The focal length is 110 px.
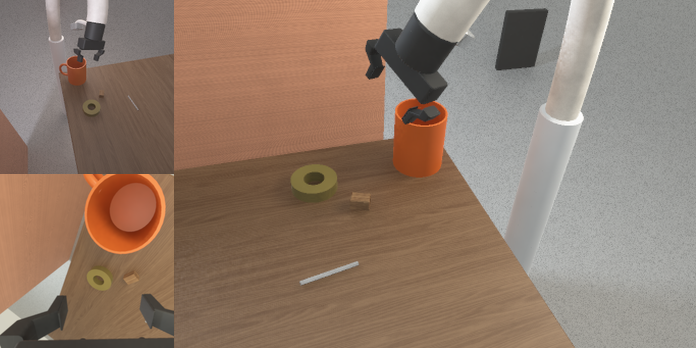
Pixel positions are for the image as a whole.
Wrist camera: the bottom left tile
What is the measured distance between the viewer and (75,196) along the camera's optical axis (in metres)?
0.786

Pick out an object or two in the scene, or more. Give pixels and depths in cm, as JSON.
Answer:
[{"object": "mug", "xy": [123, 211], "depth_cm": 19.7}, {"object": "block", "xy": [131, 277], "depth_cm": 23.9}]

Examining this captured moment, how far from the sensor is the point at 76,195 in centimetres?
78.4

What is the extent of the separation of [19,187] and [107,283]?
49.5 cm

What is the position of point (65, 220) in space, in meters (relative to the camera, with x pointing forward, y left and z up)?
(0.847, 0.165, 0.312)

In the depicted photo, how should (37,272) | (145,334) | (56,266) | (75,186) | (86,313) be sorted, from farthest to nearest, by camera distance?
(56,266)
(37,272)
(75,186)
(86,313)
(145,334)

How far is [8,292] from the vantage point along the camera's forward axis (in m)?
0.755

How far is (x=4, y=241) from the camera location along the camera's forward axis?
1.693 ft

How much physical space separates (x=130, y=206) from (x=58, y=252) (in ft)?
3.069

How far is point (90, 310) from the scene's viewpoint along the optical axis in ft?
1.335

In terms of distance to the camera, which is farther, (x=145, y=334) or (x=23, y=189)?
(x=23, y=189)

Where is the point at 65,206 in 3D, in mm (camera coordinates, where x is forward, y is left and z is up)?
(754, 144, 373)

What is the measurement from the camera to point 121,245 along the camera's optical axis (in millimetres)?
151

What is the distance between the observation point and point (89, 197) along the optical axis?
0.395 feet

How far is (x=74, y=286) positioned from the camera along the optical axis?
0.380 meters

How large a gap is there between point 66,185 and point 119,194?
0.591m

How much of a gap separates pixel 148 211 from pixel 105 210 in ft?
0.245

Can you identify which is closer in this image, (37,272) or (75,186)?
(75,186)
